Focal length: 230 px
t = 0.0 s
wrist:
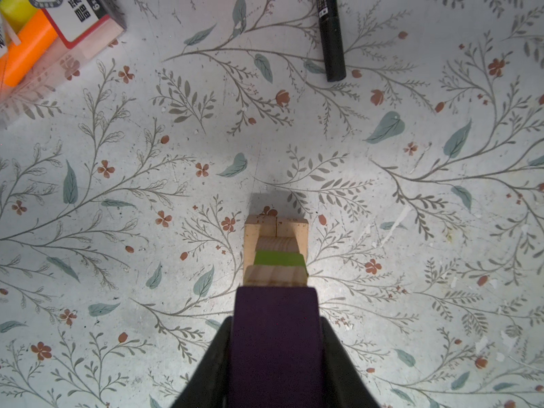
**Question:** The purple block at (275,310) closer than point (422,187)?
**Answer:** yes

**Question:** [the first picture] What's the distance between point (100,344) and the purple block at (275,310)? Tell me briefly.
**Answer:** 24.4 centimeters or so.

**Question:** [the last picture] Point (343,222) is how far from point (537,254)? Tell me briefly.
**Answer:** About 17.8 centimeters apart.

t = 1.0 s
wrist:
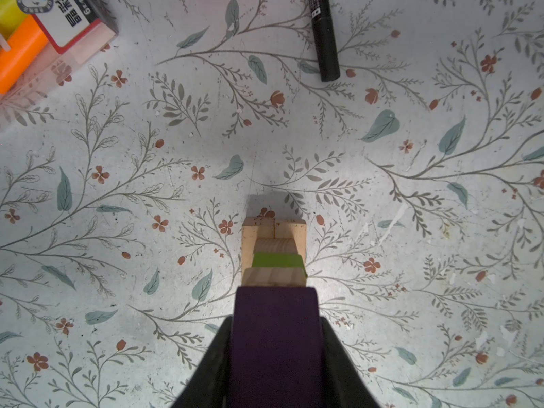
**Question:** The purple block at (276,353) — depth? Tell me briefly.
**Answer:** About 7.5 centimeters.

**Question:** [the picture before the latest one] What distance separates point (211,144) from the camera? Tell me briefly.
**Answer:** It's roughly 19.5 centimeters from the lens.

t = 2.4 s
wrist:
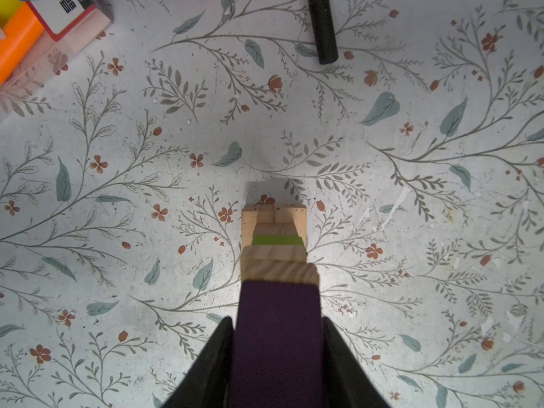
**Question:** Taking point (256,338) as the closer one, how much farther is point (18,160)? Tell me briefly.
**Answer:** About 12.9 centimeters.

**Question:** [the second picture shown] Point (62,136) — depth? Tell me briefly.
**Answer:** It's about 19.5 centimeters away.

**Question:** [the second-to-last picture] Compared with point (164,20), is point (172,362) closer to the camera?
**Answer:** no

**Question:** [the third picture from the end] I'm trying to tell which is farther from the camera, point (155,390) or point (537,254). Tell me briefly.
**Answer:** Point (155,390), by depth.

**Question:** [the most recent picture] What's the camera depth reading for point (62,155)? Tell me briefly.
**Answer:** About 19.7 centimeters from the camera.

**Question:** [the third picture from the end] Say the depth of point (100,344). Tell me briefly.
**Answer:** 23.0 centimeters or so.

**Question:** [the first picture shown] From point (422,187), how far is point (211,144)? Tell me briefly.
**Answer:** I get 18.5 centimeters.

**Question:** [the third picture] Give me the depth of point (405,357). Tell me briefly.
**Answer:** 22.2 centimeters, roughly.

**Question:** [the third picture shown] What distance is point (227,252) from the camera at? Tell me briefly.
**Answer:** About 20.8 centimeters.

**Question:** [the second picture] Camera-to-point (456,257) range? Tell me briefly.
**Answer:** It's about 20.6 centimeters away.

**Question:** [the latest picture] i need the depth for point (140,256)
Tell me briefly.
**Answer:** Approximately 21.0 centimeters.

